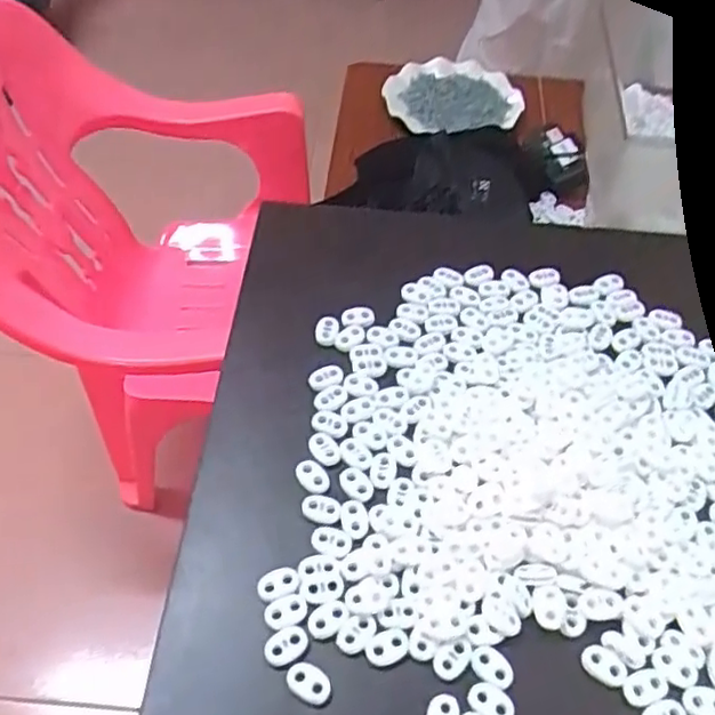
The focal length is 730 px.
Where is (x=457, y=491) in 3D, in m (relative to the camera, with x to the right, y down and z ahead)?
(0.057, 0.076, 0.417)

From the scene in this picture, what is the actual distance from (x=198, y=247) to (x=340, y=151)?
307 mm

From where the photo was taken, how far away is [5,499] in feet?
5.78

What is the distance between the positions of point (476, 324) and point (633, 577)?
19.1cm

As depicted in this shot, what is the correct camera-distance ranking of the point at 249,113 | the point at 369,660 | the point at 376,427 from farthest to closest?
the point at 249,113 > the point at 376,427 > the point at 369,660

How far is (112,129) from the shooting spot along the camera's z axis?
42.42 inches

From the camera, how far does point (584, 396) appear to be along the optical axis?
452 millimetres

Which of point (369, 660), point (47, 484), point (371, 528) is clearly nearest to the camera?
point (369, 660)

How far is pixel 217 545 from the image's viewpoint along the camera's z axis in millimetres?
405

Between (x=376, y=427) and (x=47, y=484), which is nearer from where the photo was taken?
(x=376, y=427)

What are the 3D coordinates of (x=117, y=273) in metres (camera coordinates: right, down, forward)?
(-0.378, -0.132, 1.152)

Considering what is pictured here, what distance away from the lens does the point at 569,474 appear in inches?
16.35

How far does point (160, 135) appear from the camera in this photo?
112.0 cm

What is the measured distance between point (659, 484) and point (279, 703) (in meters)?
0.24

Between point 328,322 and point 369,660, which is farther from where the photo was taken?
point 328,322

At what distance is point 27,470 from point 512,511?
158.8cm

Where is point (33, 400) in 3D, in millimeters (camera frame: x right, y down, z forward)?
(-703, 93, 1593)

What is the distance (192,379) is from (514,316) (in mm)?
531

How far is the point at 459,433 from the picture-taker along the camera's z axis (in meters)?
0.44

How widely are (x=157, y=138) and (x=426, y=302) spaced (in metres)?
0.77

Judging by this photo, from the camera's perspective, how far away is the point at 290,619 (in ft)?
1.24

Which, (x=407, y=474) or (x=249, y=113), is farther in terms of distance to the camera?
(x=249, y=113)

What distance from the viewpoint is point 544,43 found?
124.1cm
